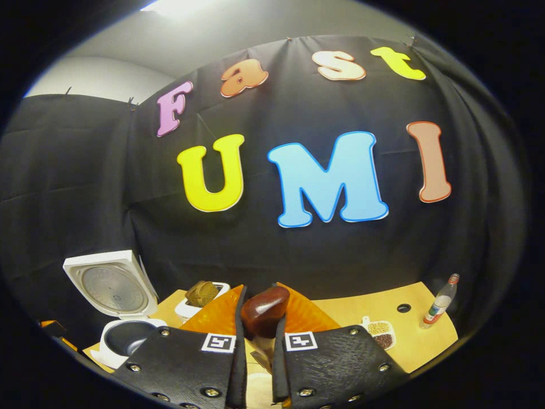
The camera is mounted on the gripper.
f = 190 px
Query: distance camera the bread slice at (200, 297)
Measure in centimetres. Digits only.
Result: 45.3
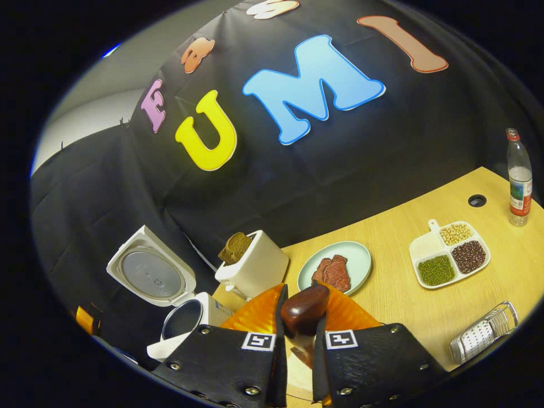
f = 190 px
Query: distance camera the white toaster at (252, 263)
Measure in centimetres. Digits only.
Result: 47.1
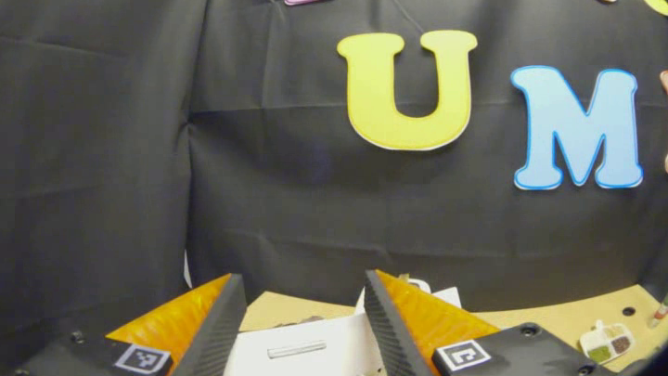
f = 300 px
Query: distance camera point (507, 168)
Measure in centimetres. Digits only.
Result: 60.8
